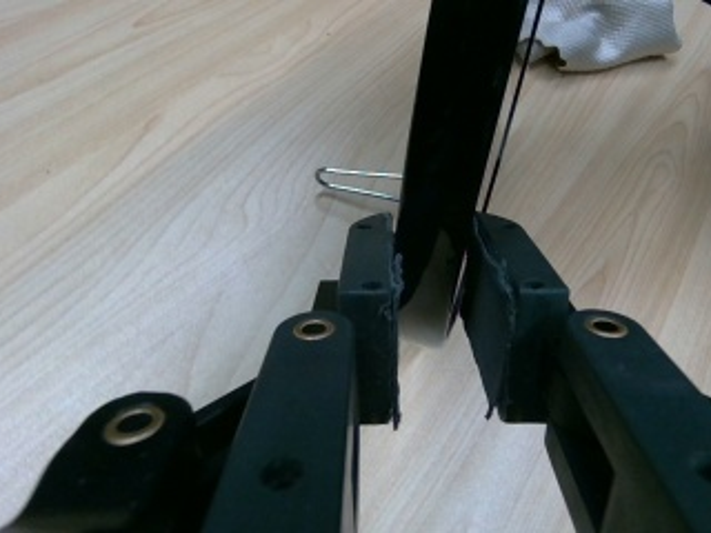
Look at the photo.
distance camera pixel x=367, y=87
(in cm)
Around 28.7 cm.

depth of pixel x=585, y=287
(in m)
Around 0.235 m.

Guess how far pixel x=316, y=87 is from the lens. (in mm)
Around 282 mm.

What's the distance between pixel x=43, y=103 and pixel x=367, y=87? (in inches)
Around 6.6 in.

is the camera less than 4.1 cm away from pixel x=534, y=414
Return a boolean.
False

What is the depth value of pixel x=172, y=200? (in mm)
Around 233 mm.

